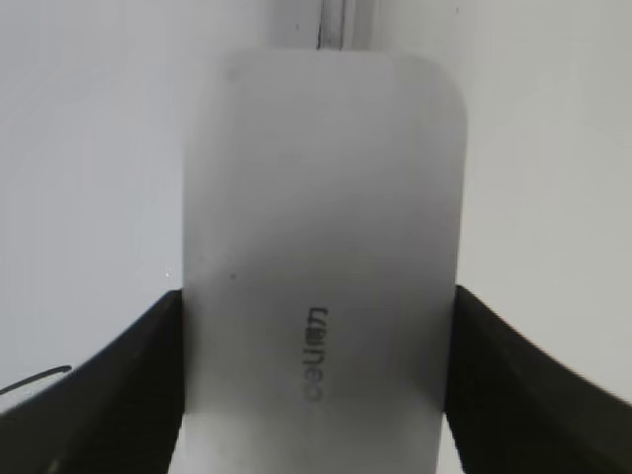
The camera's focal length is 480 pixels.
far object the eraser seen at (321,218) vs the thin black stroke seen at (35,378):
The thin black stroke.
the spot at pixel (48,421) distance from lens:
0.068 m.
the spot at pixel (487,131) depth (from camera):
0.263 m.
the eraser seen at (321,218) to the thin black stroke seen at (35,378) dist:
0.231 m.
measured distance the spot at pixel (543,117) to the spot at pixel (282,292):
0.215 m.
